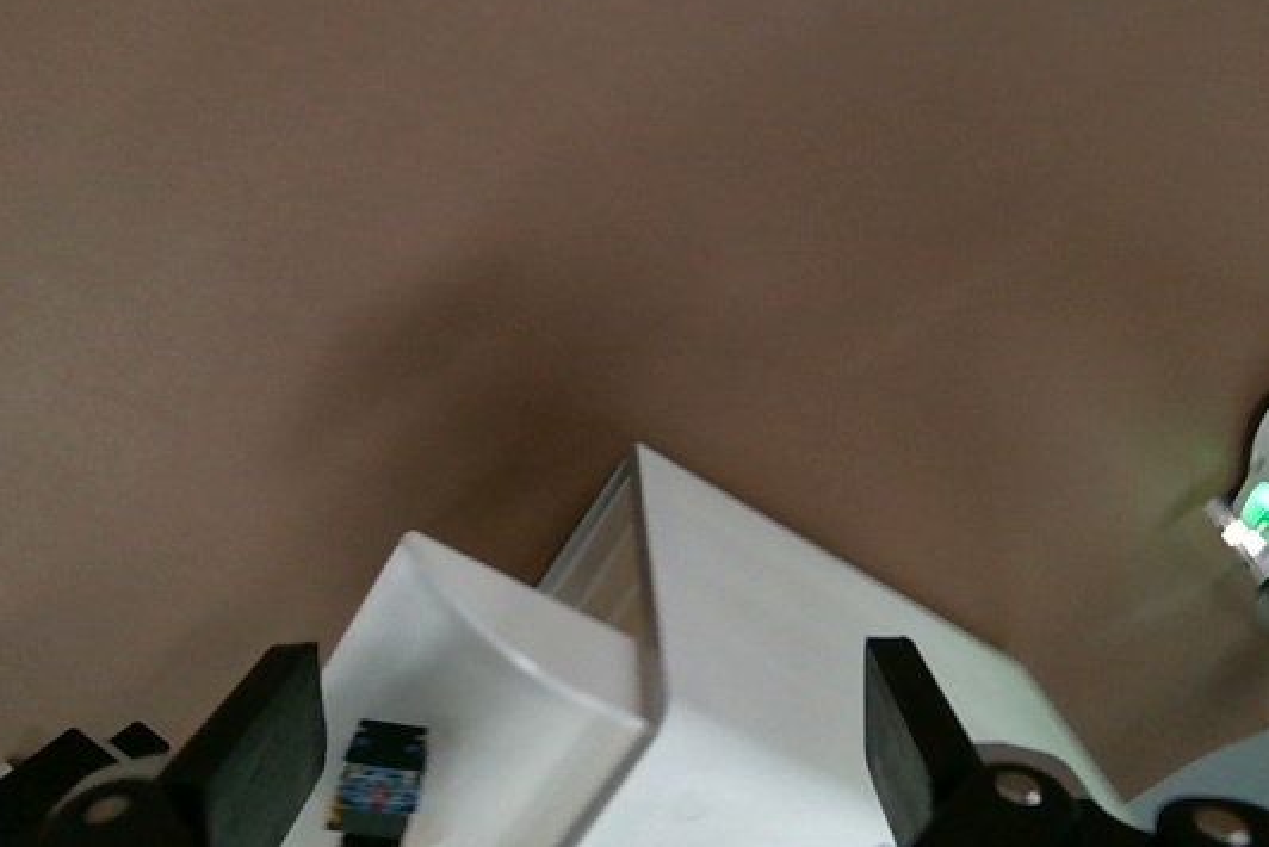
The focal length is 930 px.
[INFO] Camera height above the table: 0.589 m
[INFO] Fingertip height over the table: 0.449 m
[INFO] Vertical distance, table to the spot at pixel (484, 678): 0.225 m
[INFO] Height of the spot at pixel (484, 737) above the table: 0.225 m
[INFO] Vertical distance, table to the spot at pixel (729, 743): 0.284 m
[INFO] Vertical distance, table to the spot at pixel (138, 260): 0.000 m
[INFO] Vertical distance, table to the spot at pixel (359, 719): 0.224 m
